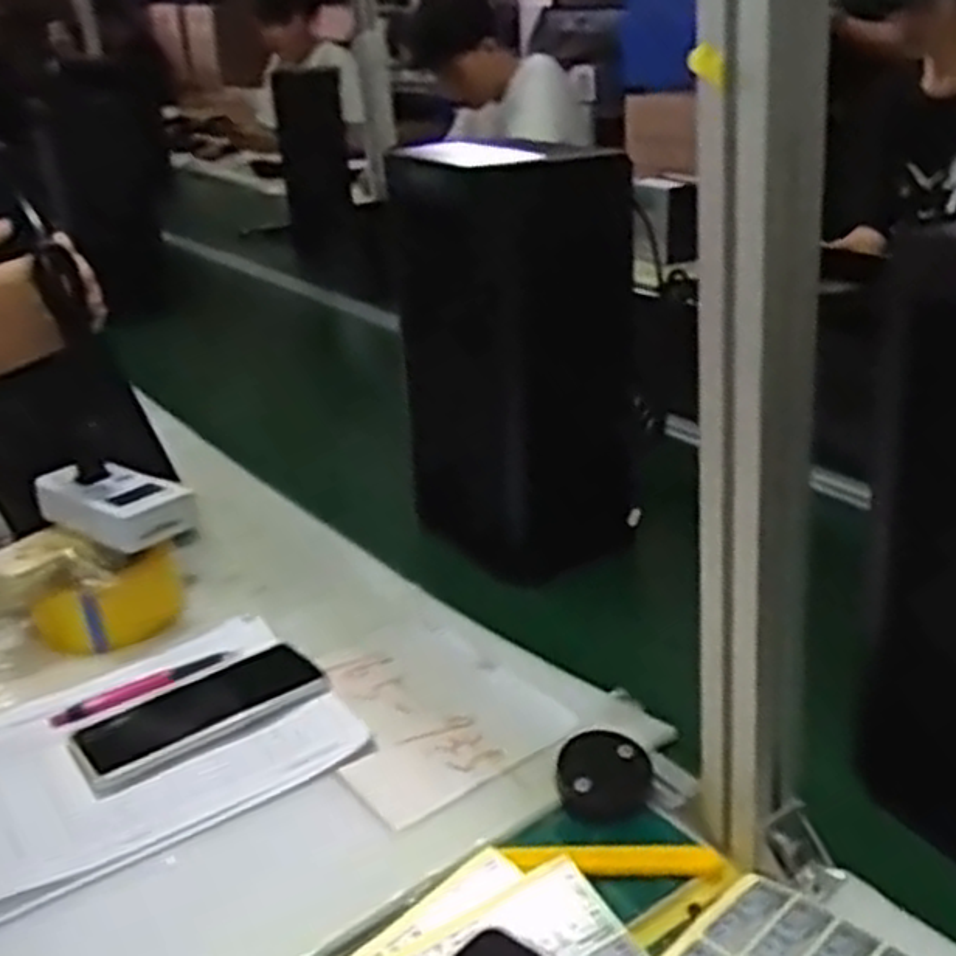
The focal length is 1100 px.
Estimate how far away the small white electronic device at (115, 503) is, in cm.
88.9
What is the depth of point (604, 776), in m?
0.680
